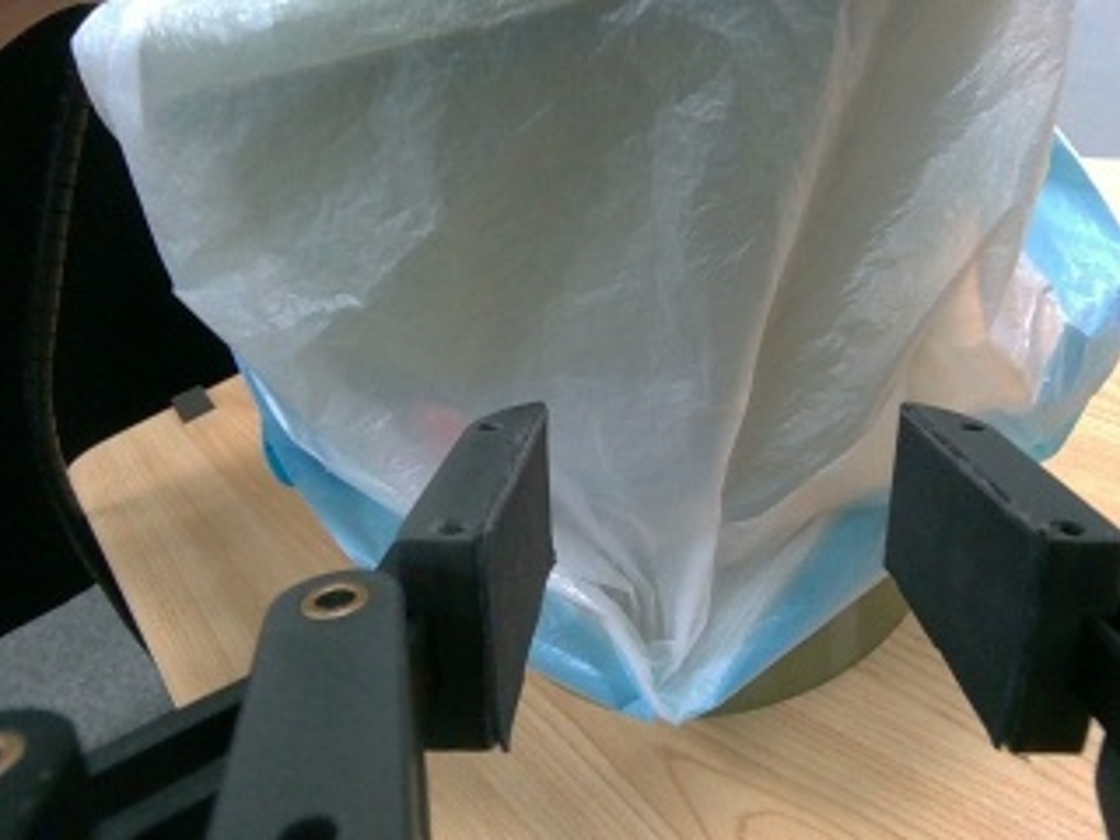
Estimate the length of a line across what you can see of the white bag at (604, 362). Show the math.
Actual span: about 17.3 cm
Edges: (239, 362), (1114, 362)
Apparent span = 1114 - 239 = 875 px
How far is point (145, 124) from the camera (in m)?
0.119
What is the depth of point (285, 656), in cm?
6.2
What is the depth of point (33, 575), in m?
0.993
